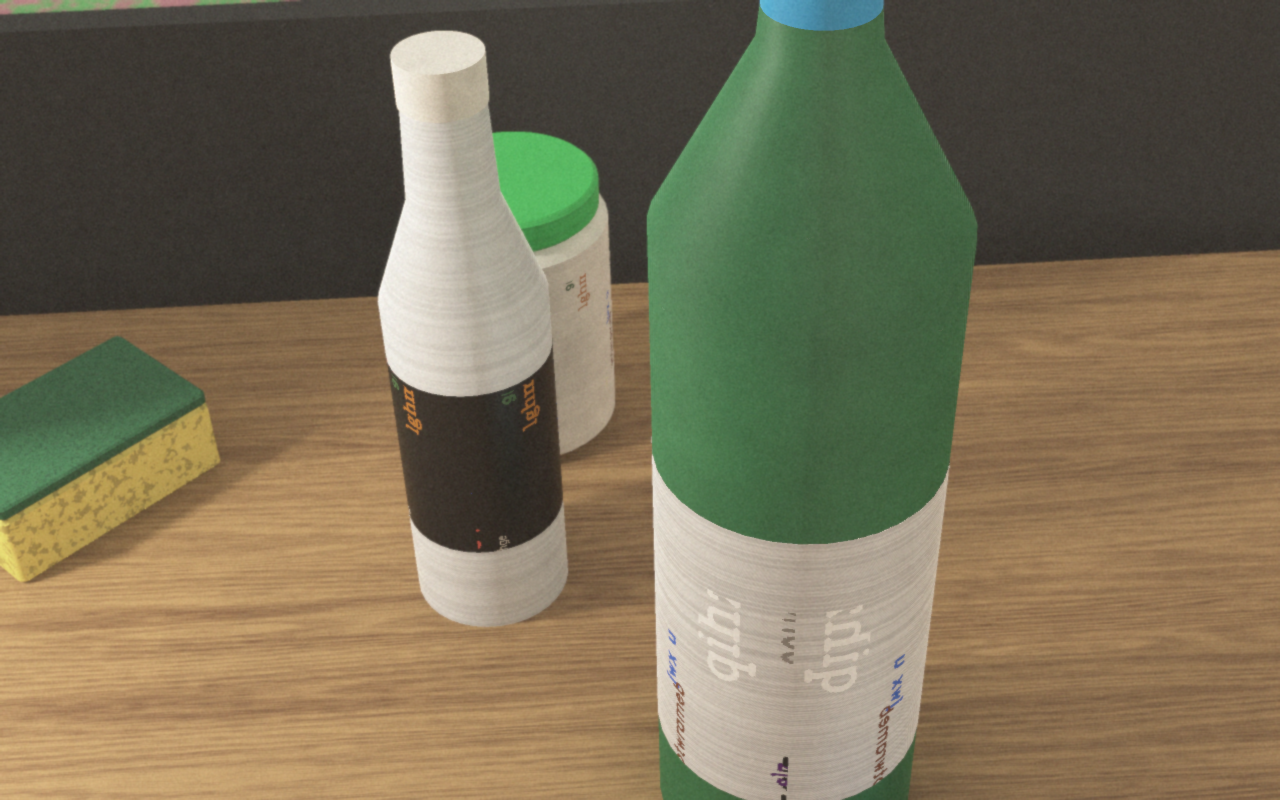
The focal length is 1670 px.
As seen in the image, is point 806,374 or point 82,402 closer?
point 806,374

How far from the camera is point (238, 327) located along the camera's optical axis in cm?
81.2

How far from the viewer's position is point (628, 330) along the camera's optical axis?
2.635 feet

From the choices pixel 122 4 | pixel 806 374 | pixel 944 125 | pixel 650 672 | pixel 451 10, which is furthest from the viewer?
pixel 122 4

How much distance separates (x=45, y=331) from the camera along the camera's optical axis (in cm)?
81.3

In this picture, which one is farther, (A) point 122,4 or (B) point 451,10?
(A) point 122,4

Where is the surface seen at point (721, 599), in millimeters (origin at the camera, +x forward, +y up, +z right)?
(486, -58, 24)

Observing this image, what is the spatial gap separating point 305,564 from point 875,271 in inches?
13.64

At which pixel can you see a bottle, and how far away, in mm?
(469,353), 570 mm

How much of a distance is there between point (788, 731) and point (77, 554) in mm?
332

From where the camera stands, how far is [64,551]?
0.684 metres

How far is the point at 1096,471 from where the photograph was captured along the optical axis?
0.716 metres

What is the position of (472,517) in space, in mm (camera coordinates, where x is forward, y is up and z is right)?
(617, -43, -62)

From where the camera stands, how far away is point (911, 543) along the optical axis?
47.8 centimetres

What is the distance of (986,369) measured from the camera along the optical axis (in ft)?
2.536

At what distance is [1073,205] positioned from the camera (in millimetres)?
884

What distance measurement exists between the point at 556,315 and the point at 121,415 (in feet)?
0.614

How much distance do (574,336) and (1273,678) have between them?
0.987 feet
